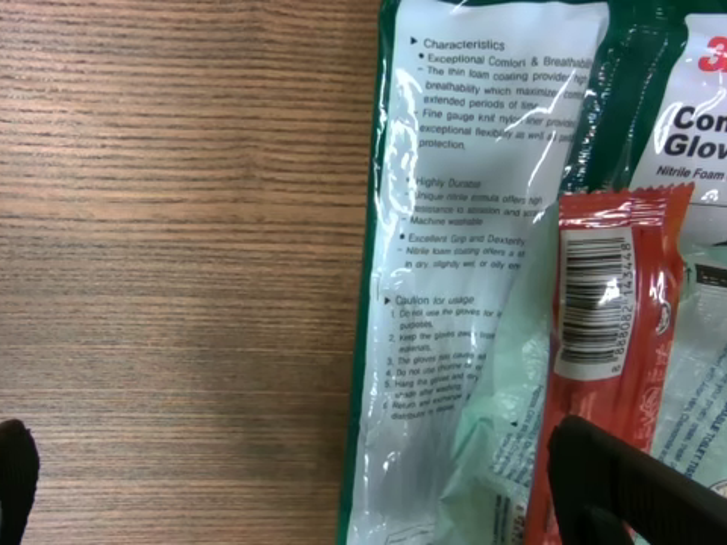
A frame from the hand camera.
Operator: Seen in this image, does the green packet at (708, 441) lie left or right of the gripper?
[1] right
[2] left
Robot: 1
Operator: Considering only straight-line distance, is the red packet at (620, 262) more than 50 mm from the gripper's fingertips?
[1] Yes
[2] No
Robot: 1
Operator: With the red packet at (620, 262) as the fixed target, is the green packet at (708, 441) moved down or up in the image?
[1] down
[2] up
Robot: 2
